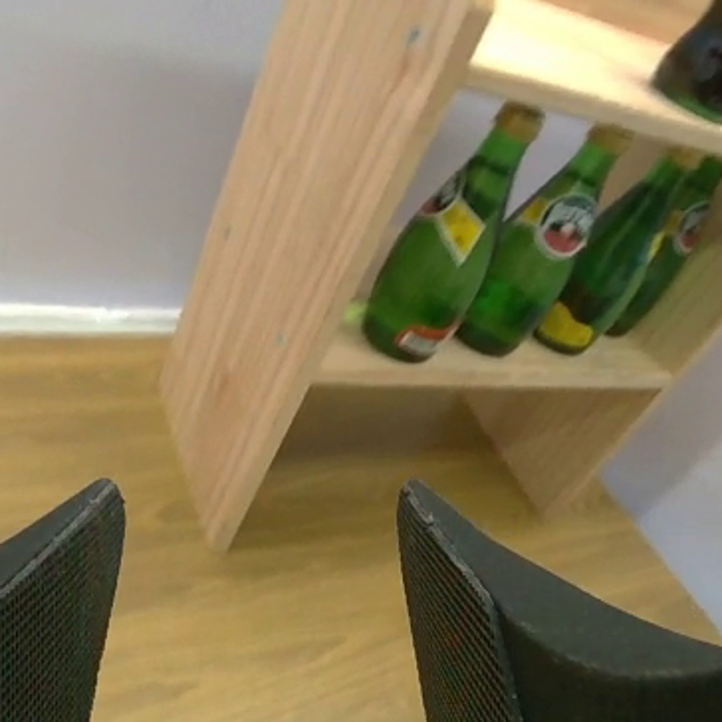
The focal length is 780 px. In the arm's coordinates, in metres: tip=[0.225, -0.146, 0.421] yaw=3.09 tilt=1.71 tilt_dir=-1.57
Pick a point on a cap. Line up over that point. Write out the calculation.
Cap: at (518, 120)
Spot straight below the gripper: below the image
Offset right in the image: about 0.158 m
Offset up in the image: about 0.358 m
Image right, in the arm's axes = (cos(yaw), sin(yaw)) = (cos(3.09), sin(3.09)) = (-0.999, 0.052)
Image up, in the arm's axes = (-sin(yaw), cos(yaw)) = (-0.052, -0.999)
Move = offset right * image right + offset up * image up = 0.158 * (-0.999, 0.052) + 0.358 * (-0.052, -0.999) = (-0.176, -0.349) m
Target = tip + move = (0.225, -0.146) + (-0.176, -0.349) = (0.049, -0.495) m
Distance to move = sqrt((-0.176)^2 + (-0.349)^2) = 0.391 m
Lined up to begin with (within 0.02 m)? 0.391 >= 0.02, so no
